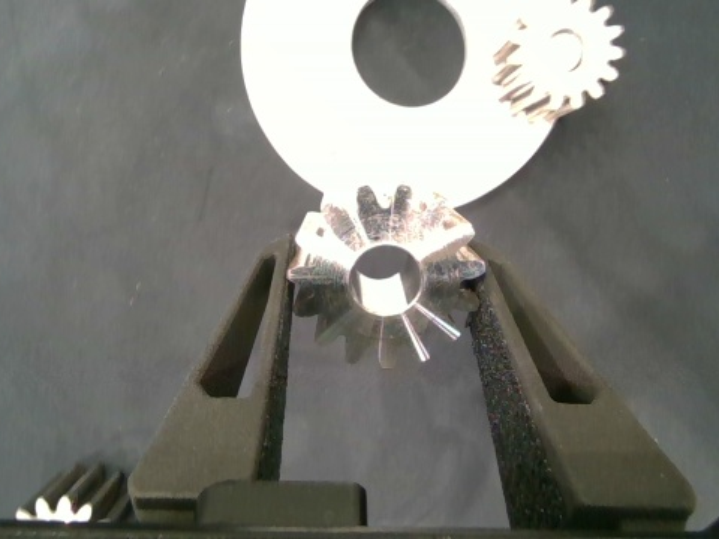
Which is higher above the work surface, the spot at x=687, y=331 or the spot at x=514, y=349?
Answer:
the spot at x=514, y=349
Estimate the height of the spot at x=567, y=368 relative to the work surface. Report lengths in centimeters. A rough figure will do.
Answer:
14 cm
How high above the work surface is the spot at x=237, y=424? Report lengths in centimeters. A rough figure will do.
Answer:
15 cm
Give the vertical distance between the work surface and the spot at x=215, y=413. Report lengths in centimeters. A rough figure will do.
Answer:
15 cm
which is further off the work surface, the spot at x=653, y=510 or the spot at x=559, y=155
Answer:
the spot at x=653, y=510
